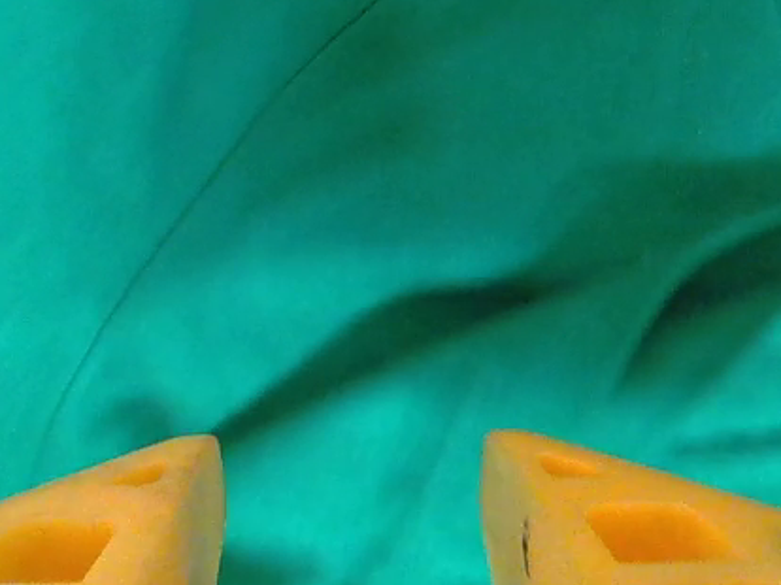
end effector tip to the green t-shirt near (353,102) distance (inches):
3.0
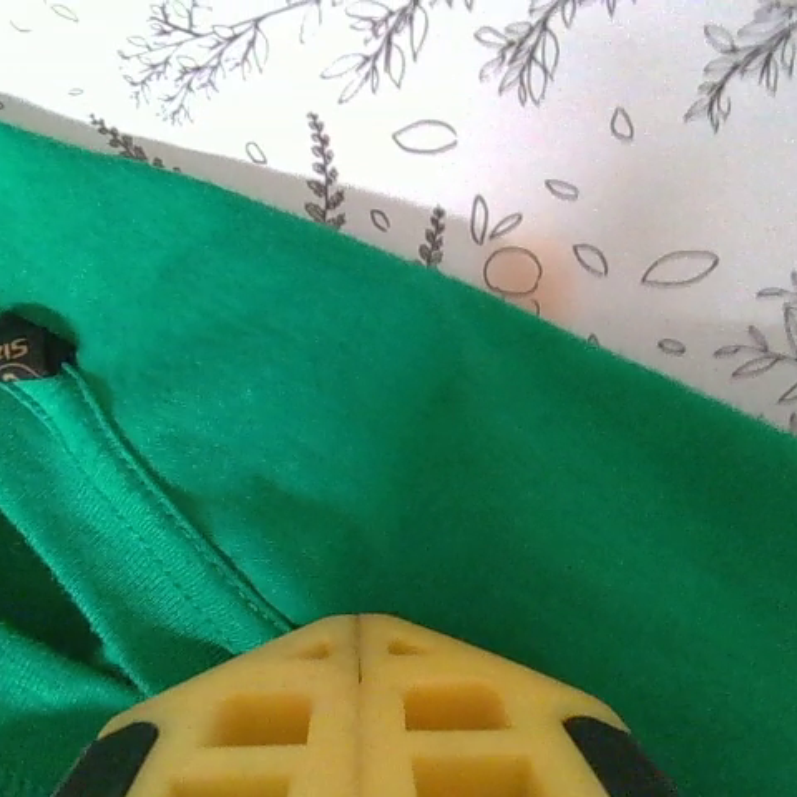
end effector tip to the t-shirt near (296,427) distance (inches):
1.3
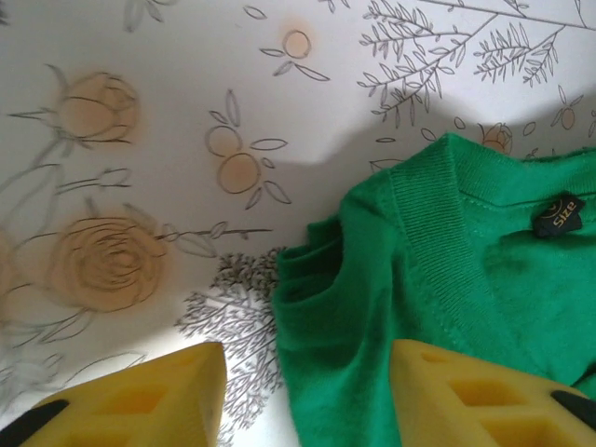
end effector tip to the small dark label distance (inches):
4.2
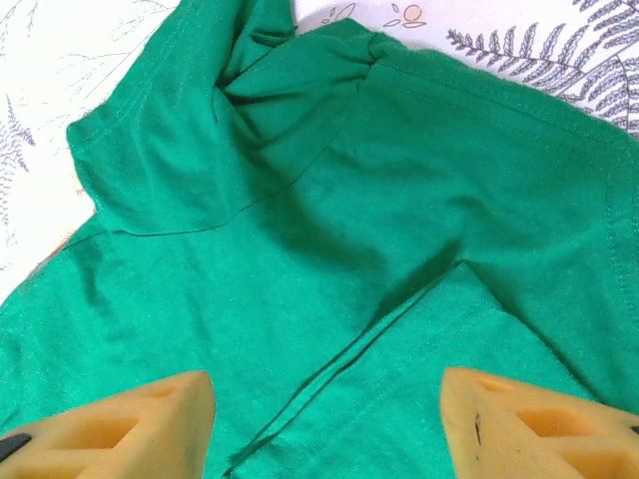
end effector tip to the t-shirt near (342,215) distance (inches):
4.1
